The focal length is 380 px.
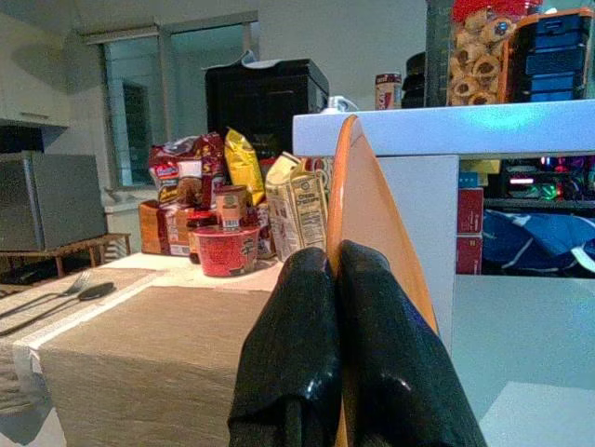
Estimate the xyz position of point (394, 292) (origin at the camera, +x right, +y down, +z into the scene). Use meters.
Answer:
(0.017, 0.013, 0.072)

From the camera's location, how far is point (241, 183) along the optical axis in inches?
33.32

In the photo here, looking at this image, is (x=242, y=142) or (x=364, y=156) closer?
(x=364, y=156)

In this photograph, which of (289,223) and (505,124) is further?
(289,223)

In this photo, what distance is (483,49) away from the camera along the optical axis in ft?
1.357

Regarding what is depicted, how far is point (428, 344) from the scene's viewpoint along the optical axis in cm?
6.3

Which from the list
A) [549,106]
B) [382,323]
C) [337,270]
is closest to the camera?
[382,323]

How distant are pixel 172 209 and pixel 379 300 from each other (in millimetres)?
872

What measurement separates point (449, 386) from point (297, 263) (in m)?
0.037

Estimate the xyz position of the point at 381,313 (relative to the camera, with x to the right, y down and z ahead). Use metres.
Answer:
(0.014, 0.016, 0.066)

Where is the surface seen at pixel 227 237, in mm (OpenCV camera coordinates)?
(-142, 28, 724)

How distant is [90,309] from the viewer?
1.880ft

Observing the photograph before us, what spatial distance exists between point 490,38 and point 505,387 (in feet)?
1.285

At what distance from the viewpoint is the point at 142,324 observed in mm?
511

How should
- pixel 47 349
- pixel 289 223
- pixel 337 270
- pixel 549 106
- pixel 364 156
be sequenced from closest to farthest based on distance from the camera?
pixel 337 270, pixel 364 156, pixel 549 106, pixel 47 349, pixel 289 223

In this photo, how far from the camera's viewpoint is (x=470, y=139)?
29.9 centimetres

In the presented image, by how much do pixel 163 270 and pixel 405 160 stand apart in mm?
626

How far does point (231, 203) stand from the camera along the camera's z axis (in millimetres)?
764

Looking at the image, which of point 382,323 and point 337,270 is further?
point 337,270

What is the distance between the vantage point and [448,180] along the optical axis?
303mm

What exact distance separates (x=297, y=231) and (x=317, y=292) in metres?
0.659

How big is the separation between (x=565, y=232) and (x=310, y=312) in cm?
108.0

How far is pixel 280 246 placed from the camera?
2.666 ft
